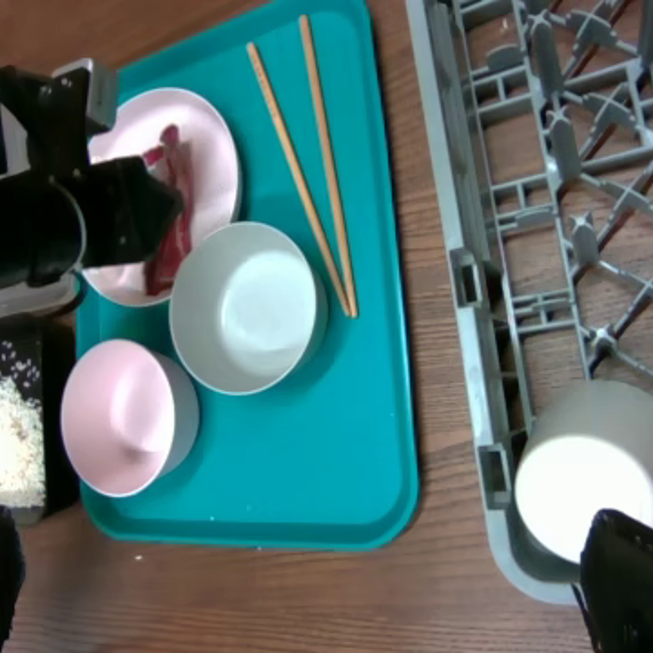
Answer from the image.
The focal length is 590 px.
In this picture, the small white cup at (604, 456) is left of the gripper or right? Hmm, right.
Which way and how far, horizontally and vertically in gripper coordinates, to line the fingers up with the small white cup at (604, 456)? Move 12.2 centimetres right and 7.5 centimetres down.
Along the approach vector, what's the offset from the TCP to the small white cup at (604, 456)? 12.2 centimetres forward.
